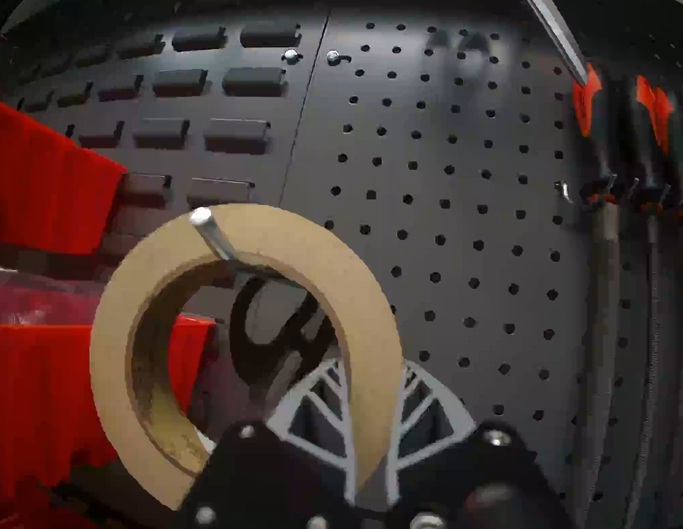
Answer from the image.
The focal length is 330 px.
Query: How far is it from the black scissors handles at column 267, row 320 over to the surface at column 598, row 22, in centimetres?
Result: The estimated distance from the surface at column 598, row 22 to the black scissors handles at column 267, row 320 is 37.2 cm.
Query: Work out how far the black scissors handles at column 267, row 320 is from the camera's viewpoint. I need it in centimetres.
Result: The distance between the lens and the black scissors handles at column 267, row 320 is 22.3 cm.
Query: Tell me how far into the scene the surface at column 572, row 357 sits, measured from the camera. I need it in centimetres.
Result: The depth of the surface at column 572, row 357 is 18.3 cm.
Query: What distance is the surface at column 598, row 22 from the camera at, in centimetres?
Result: Relative to the camera, the surface at column 598, row 22 sits at a depth of 22.4 cm.
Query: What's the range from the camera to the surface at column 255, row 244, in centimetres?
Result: The distance from the camera to the surface at column 255, row 244 is 11.4 cm.
